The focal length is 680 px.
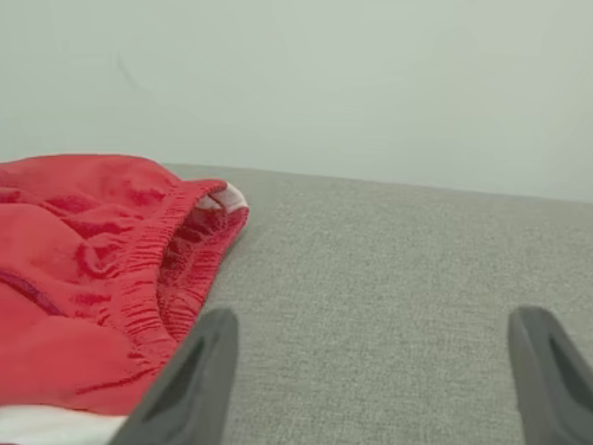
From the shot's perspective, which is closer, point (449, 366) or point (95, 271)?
point (449, 366)

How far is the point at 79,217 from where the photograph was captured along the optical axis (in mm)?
342

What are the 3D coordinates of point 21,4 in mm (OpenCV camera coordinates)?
(-249, -197, 672)

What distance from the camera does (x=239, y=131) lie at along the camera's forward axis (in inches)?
26.39

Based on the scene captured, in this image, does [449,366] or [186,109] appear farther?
[186,109]

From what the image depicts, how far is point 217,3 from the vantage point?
0.630m

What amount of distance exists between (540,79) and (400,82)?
12.2 cm

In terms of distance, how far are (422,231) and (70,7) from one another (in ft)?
1.418

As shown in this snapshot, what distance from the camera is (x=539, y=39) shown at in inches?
22.72

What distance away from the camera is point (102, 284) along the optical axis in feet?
0.995

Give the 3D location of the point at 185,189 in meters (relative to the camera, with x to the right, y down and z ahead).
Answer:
(-0.058, -0.017, 0.374)

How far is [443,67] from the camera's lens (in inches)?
23.79

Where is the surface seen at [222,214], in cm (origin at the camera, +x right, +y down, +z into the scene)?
(-4.0, -0.4, 39.1)

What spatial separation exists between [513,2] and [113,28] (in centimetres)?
35.6

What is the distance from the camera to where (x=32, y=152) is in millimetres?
730

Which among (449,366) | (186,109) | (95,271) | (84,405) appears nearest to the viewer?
(84,405)

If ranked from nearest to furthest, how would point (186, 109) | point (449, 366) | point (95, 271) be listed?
point (449, 366) < point (95, 271) < point (186, 109)

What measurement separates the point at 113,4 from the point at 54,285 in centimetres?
43.0

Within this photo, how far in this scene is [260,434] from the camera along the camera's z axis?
251 millimetres

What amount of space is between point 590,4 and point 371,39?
18.3 cm

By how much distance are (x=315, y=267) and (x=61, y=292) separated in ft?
0.419

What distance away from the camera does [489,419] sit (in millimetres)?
249

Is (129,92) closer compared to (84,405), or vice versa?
(84,405)
